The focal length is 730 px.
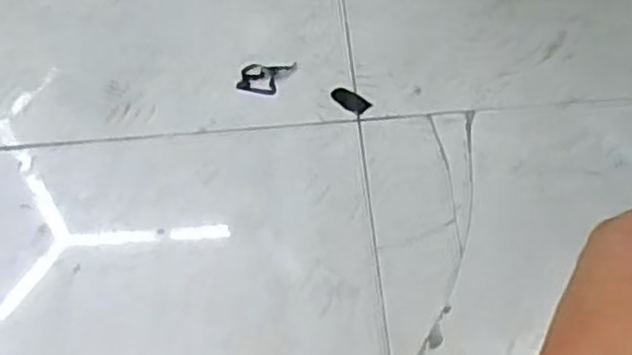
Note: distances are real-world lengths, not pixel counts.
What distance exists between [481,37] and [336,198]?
0.286m

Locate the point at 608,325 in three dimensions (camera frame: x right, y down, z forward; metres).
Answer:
(0.096, 0.049, 0.240)

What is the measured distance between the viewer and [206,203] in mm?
780

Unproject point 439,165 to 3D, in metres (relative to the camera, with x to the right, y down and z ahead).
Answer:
(0.132, -0.013, 0.780)

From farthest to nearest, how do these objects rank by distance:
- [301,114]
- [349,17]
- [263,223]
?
[349,17]
[301,114]
[263,223]

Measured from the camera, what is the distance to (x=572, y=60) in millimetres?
871

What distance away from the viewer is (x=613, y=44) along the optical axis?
907mm

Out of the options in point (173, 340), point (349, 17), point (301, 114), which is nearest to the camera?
point (173, 340)

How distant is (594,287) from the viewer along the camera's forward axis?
25.5cm

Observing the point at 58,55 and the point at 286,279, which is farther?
the point at 58,55

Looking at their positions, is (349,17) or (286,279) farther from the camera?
(349,17)

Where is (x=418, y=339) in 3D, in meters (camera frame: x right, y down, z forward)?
(0.093, 0.147, 0.664)

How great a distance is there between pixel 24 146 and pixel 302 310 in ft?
1.276

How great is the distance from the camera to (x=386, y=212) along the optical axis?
749 mm

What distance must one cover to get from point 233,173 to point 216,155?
3.1 cm

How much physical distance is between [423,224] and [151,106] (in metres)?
0.350

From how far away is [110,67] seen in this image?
0.896 metres

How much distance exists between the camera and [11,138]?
2.752 feet

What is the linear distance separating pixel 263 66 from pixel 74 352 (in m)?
0.399

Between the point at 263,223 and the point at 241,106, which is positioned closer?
the point at 263,223

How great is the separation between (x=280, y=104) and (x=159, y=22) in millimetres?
225

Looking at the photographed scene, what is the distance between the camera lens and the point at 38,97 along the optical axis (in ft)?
2.829

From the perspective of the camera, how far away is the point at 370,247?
2.385 ft
